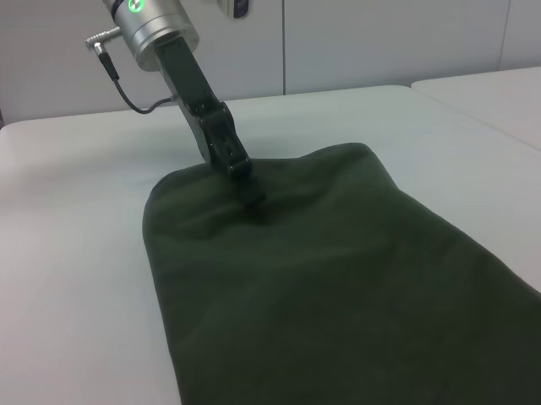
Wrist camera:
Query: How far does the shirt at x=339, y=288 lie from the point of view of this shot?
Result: Approximately 35.0 cm.
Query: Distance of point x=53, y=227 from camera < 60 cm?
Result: Yep.
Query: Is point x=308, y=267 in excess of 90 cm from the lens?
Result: Nope.
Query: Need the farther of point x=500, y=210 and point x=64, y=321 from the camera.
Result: Point x=500, y=210.
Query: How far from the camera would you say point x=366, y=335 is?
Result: Approximately 30.6 cm.
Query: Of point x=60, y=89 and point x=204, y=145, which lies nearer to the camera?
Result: Point x=204, y=145.
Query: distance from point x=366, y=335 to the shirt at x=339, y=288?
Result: Approximately 4.9 cm.
